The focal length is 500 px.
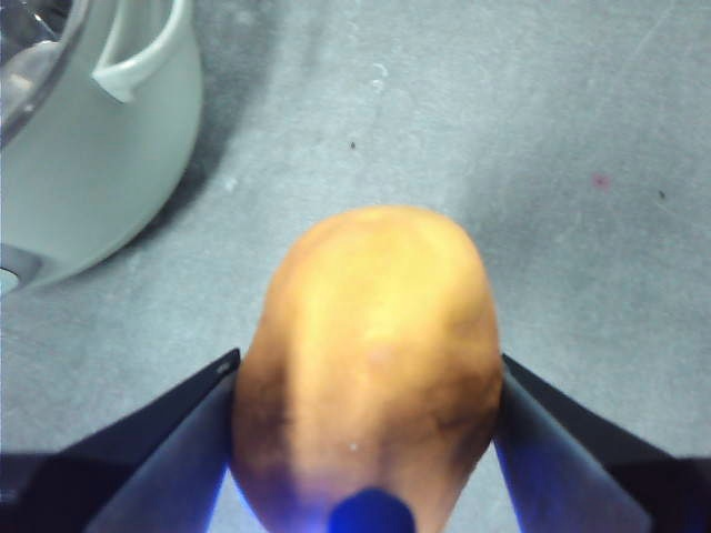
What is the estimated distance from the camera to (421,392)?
0.093 meters

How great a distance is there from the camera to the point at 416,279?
0.099m

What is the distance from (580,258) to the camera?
30.9 centimetres

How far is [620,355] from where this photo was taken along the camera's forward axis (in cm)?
29.5

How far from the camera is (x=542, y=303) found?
305 mm

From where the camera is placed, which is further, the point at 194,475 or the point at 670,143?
the point at 670,143

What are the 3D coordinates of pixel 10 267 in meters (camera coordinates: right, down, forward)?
(-0.188, 0.001, 0.267)

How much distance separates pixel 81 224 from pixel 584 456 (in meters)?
0.274

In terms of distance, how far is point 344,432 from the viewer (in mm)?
90

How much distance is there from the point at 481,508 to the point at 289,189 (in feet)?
0.748

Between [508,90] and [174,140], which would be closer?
[174,140]

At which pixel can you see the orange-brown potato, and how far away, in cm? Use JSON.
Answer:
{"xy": [369, 355], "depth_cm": 9.2}

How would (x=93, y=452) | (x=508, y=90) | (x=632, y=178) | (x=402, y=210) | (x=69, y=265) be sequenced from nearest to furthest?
1. (x=93, y=452)
2. (x=402, y=210)
3. (x=69, y=265)
4. (x=632, y=178)
5. (x=508, y=90)

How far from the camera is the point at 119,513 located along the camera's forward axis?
7.2 cm

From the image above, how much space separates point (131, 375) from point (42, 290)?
0.089 metres

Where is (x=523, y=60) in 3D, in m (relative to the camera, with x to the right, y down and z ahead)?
(0.108, -0.139, 0.341)

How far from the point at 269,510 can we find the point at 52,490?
0.050 m

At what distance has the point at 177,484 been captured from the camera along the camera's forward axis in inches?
3.52
